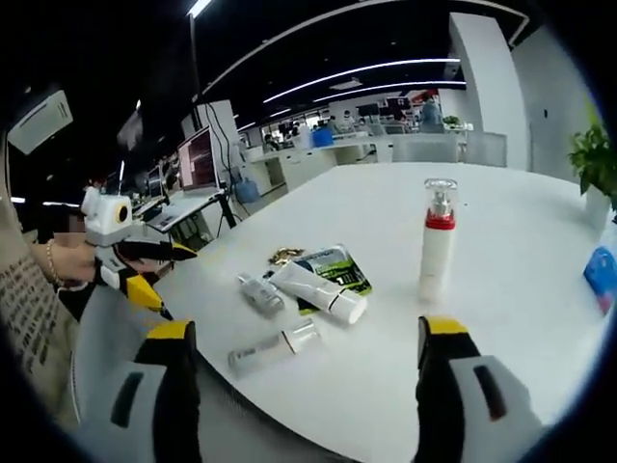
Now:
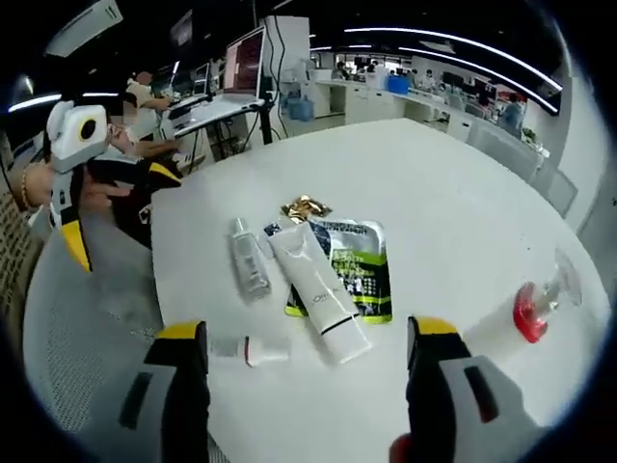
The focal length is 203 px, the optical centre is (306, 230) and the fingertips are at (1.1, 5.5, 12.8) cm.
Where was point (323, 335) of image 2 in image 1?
[330, 309]
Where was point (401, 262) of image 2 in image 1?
[368, 260]
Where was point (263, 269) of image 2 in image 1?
[274, 293]
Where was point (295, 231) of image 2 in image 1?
[285, 268]
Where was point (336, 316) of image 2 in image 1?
[332, 296]
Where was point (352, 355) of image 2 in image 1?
[356, 316]
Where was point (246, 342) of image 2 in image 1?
[283, 335]
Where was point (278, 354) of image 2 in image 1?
[308, 333]
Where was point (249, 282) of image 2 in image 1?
[266, 303]
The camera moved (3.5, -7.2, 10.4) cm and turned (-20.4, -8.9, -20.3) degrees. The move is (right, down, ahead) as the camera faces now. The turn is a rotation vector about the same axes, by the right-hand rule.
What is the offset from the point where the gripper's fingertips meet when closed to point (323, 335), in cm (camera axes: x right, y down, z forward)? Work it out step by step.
Same point in image 1: (330, 309)
Lens distortion: small
With the camera's turn undone = (330, 309) rotated by (20.4, 8.9, 20.3) degrees = (344, 244)
Shift in y = 244 - 335 = -91 px
Pixels from centre = 244 - 230 = 14 px
Depth = (focal length × move down - pixels from centre × move ahead) / shift = (203 × (-7.2) - 14 × 10.4) / (-91) = (-1461.6 - 145.6) / (-91) = -1607.2 / (-91) = 17.7 cm
Right of the camera ≈ 1.6 cm
Down from the camera ≈ 10.1 cm
Offset = (right, down, depth) - fingertips = (1.6, 10.1, 17.7) - (1.1, 5.5, 12.8) = (0.5, 4.6, 4.9) cm
Would the fingertips close on that exact spot? no
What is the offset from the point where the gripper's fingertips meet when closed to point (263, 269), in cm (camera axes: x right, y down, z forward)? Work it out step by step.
Same point in image 1: (274, 293)
Lens distortion: small
With the camera's turn undone = (274, 293) rotated by (20.4, 8.9, 20.3) degrees = (300, 211)
Shift in y = 211 - 269 = -58 px
Pixels from centre = 211 - 230 = -19 px
Depth = (focal length × move down - pixels from centre × move ahead) / shift = (203 × (-7.2) - (-19) × 10.4) / (-58) = (-1461.6 - (-197.6)) / (-58) = -1264 / (-58) = 21.8 cm
Right of the camera ≈ -4.7 cm
Down from the camera ≈ 4.3 cm
Offset = (right, down, depth) - fingertips = (-4.7, 4.3, 21.8) - (1.1, 5.5, 12.8) = (-5.8, -1.2, 9.0) cm
Would the fingertips close on that exact spot? no
